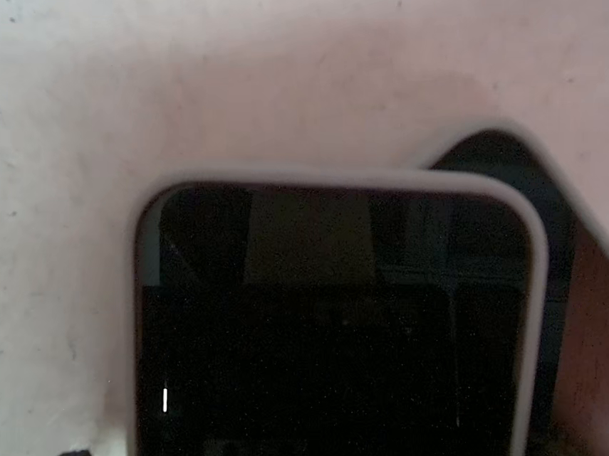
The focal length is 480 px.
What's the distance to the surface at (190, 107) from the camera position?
about 9.8 cm
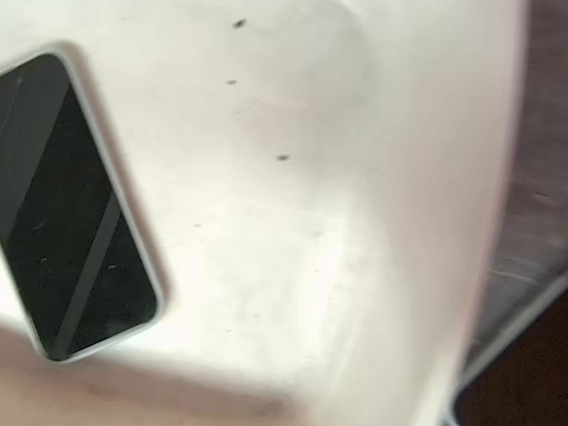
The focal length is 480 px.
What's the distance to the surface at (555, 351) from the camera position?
about 27.7 cm
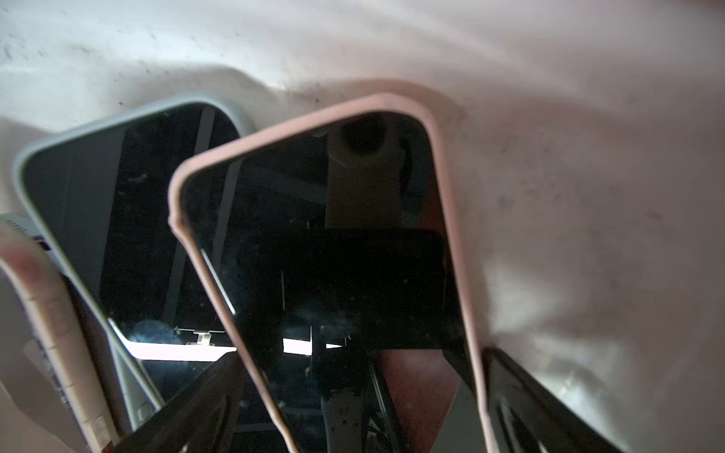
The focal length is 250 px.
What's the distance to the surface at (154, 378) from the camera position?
about 10.6 cm
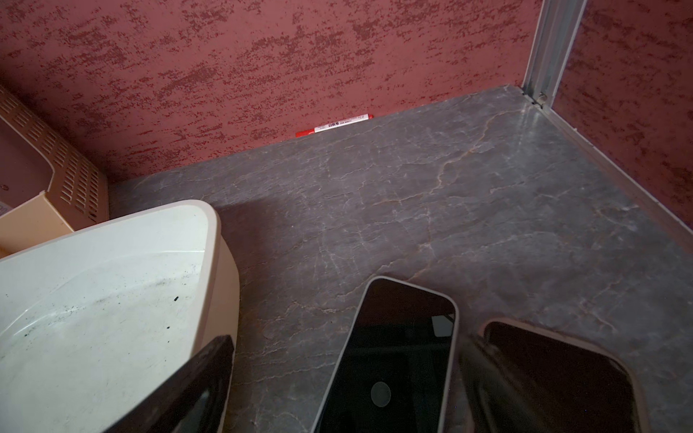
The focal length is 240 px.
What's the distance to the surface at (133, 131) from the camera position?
about 45.5 cm
